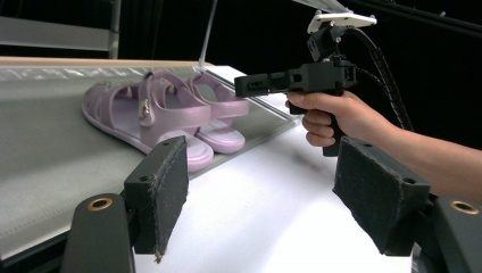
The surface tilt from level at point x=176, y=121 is 80 deg.
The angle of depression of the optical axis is 27 deg.
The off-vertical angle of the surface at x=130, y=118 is 84 deg.
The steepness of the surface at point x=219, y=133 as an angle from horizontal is 2 deg.
